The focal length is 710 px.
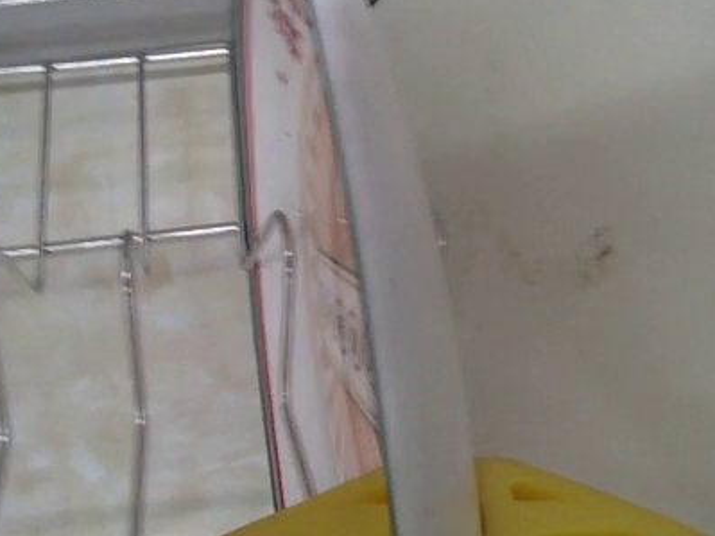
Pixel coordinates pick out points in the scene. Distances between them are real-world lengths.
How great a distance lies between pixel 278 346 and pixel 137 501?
0.080 meters

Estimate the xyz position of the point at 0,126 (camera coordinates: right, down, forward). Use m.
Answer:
(-0.125, -0.050, 0.259)

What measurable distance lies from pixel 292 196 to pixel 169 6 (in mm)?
113

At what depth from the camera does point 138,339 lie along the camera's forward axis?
24.2 centimetres

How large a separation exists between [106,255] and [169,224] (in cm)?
2.3

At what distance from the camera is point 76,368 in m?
0.241

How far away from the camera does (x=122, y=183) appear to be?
0.253 metres

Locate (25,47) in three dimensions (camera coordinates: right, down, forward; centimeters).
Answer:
(-11.2, -7.5, 24.6)

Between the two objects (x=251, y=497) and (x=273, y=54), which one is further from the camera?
(x=251, y=497)

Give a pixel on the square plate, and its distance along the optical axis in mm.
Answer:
(395,257), 61 mm

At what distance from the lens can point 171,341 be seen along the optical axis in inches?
9.51

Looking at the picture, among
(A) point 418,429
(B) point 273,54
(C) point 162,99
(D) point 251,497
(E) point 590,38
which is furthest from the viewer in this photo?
(C) point 162,99

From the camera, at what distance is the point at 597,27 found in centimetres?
12.2

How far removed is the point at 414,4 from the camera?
0.177m

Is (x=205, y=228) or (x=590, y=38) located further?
(x=205, y=228)

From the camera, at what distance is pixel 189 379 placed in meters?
0.239

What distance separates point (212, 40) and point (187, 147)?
0.129 ft

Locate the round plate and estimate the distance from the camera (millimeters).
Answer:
(407, 380), 59 millimeters

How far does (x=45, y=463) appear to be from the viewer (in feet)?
0.774
